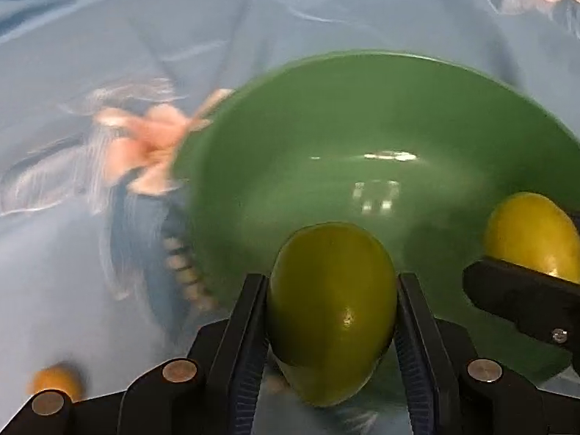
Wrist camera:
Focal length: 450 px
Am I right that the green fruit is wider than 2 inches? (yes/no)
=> No.
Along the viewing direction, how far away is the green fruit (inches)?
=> 3.8
